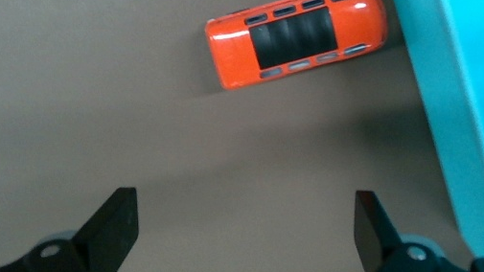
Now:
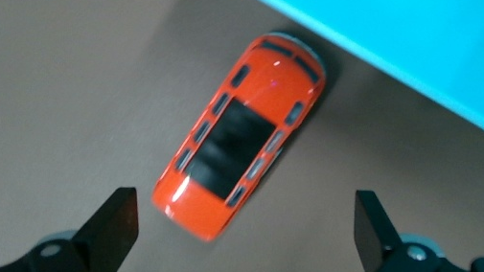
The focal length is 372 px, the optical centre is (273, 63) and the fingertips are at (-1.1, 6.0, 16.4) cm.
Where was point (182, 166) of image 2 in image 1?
[251, 24]
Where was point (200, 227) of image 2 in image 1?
[227, 71]
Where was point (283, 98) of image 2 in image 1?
[357, 33]
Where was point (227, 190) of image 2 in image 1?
[269, 63]
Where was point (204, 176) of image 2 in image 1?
[262, 43]
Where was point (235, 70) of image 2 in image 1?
out of view
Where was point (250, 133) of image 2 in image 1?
[319, 39]
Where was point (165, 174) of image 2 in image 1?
[229, 18]
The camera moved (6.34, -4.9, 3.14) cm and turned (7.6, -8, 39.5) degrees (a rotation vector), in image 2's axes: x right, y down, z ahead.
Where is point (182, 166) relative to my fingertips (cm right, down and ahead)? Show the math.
In image 1: (251, 24)
Lens distortion: small
Corrected for the turn = (251, 24) rotated by (-7.6, 8, -39.5) degrees = (296, 75)
Shift in x = 296 − 182 = 114 px
Pixels from centre = 296 − 273 = 23 px
Depth = (focal length × move right − pixels from centre × move ahead) / shift = (372 × 6.34 − 23 × 3.14) / 114 = (2358.48 − 72.22) / 114 = 2286.26 / 114 = 20.1 cm
Right of the camera = (x − centre x) × depth / focal length = (182 − 273) × 20.1 / 372 = -4.9 cm
Down from the camera = (y − centre y) × depth / focal length = (166 − 63) × 20.1 / 372 = 5.6 cm
Offset = (right, down, depth) − fingertips = (-4.9, 5.6, 20.1) − (-1.1, 6.0, 16.4) = (-3.8, -0.4, 3.7) cm
If I closed now, would that point be between the fingertips? no
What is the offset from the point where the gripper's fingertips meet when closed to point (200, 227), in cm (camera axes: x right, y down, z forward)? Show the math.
In image 1: (227, 71)
Lens distortion: small
Corrected for the turn = (227, 71) rotated by (-7.6, 8, -39.5) degrees = (307, 127)
Shift in x = 307 − 200 = 107 px
Pixels from centre = 307 − 273 = 34 px
Depth = (focal length × move right − pixels from centre × move ahead) / shift = (372 × 6.34 − 34 × 3.14) / 107 = (2358.48 − 106.76) / 107 = 2251.72 / 107 = 21.0 cm
Right of the camera = (x − centre x) × depth / focal length = (200 − 273) × 21.0 / 372 = -4.1 cm
Down from the camera = (y − centre y) × depth / focal length = (227 − 63) × 21.0 / 372 = 9.3 cm
Offset = (right, down, depth) − fingertips = (-4.1, 9.3, 21.0) − (-1.1, 6.0, 16.4) = (-3.0, 3.3, 4.6) cm
If I closed now, would that point be between the fingertips? no
